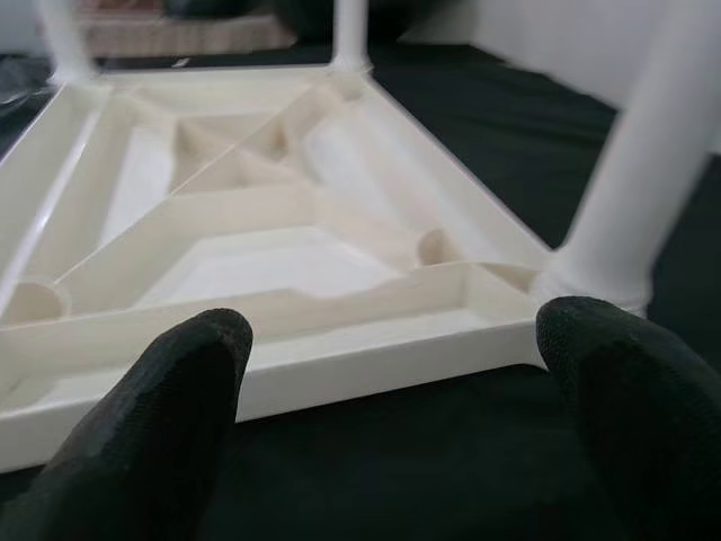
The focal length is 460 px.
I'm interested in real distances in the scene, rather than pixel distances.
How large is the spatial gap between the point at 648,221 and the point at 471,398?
0.113 metres

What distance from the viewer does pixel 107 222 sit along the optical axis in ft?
1.056

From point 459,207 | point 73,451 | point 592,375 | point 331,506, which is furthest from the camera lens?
point 459,207

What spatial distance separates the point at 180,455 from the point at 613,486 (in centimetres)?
6.9

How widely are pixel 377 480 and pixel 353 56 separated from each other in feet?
1.741

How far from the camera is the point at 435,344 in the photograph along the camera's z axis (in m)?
0.200

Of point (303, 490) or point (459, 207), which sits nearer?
point (303, 490)

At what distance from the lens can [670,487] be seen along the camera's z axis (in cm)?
6.4

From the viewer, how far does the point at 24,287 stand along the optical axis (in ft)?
0.738

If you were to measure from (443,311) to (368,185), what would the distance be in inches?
6.72

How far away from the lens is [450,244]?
0.933 ft

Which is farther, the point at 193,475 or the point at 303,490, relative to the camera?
the point at 303,490

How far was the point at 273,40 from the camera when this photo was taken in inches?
35.91

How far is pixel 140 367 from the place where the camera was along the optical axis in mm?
71

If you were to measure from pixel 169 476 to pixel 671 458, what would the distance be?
70mm

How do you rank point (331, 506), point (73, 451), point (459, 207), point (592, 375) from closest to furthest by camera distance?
1. point (73, 451)
2. point (592, 375)
3. point (331, 506)
4. point (459, 207)

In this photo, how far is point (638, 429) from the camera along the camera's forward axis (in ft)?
0.230

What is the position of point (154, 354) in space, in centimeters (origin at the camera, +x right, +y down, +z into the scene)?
(-3.3, 1.4, 7.3)

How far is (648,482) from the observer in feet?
0.222

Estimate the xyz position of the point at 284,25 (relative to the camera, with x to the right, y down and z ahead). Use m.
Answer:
(-0.155, -0.479, 0.900)

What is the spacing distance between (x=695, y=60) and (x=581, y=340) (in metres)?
0.149

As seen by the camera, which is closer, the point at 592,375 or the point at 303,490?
the point at 592,375

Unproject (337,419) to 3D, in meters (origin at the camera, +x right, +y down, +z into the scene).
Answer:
(-0.012, 0.070, 0.213)
